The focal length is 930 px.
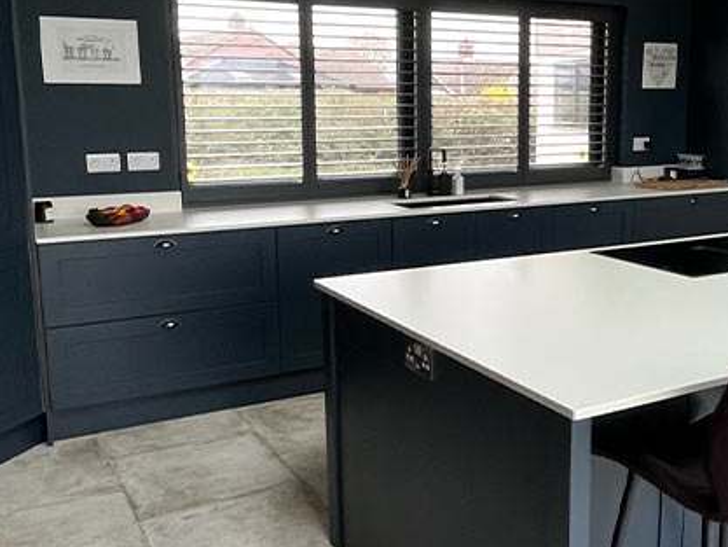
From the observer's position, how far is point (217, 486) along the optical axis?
147 inches

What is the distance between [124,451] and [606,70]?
156 inches

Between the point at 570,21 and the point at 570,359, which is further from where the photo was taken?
the point at 570,21

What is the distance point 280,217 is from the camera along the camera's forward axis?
4.72 metres

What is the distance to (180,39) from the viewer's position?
496cm

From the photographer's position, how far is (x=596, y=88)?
621cm

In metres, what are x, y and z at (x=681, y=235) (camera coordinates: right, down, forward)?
(2.06, -0.25, 5.87)

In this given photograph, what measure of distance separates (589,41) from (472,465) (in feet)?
14.9

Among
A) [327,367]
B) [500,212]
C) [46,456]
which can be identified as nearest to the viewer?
[327,367]

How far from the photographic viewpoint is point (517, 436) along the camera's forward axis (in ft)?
6.73

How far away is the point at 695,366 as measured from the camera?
2.01 metres

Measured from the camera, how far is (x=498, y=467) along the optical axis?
7.01 feet

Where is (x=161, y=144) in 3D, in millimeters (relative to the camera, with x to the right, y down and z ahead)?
(-1004, -644, 4933)

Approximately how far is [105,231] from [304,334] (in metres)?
1.06

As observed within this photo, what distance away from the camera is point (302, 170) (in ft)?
17.6

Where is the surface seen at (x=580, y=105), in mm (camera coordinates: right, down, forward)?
(1451, -1119, 6177)

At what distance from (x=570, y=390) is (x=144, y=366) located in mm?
2956

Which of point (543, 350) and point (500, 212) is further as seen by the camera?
point (500, 212)

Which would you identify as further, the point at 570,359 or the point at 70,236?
the point at 70,236

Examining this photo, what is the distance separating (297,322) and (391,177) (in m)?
1.31

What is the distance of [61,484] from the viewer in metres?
3.85

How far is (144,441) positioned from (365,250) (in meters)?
1.41

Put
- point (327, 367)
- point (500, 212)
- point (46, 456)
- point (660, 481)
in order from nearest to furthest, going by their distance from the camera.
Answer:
point (660, 481) < point (327, 367) < point (46, 456) < point (500, 212)
